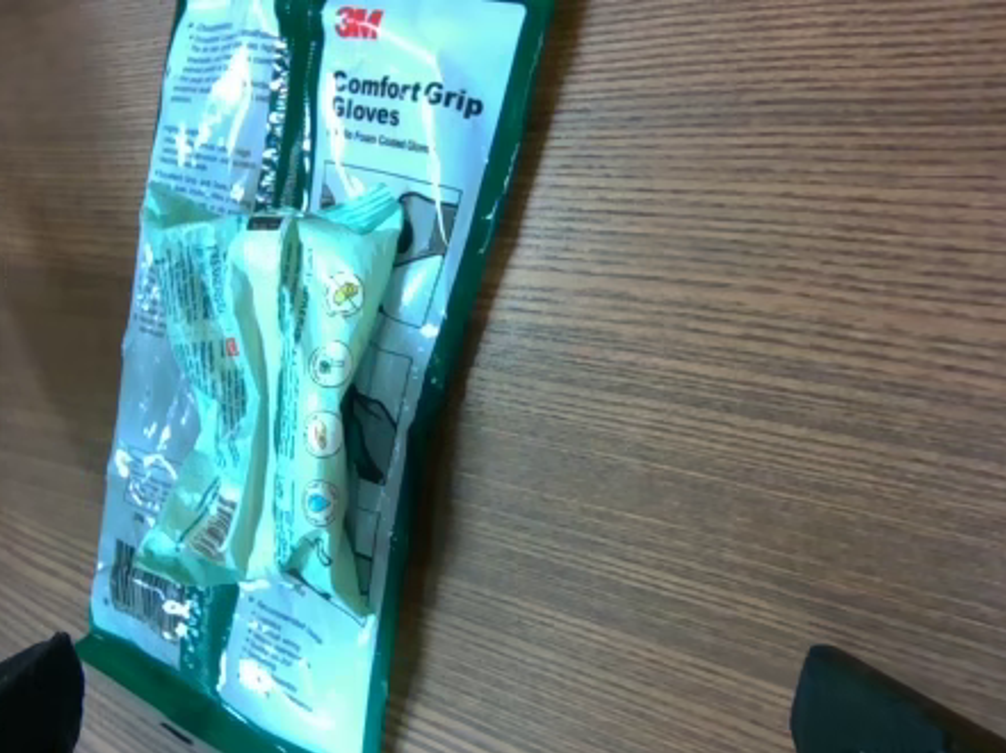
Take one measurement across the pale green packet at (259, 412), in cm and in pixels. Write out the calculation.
True size ≈ 10.7 cm
Edge pixels: (245, 578), (276, 216)
Size in pixels = sqrt((276 - 245)^2 + (578 - 216)^2) = 363 px
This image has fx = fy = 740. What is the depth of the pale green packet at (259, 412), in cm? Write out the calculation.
Depth = focal length * true size / size in pixels = 740 * 10.7 / 363 = 21.8 cm
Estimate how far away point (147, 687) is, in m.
0.274
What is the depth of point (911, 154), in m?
0.157
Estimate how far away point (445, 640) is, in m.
0.231
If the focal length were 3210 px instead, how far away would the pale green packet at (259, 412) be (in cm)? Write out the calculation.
Depth = focal length * true size / size in pixels = 3210 * 10.7 / 363 = 94.6 cm
